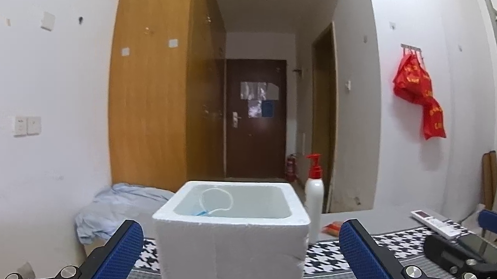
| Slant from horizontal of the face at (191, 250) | 90 degrees |
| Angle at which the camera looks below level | 4 degrees |
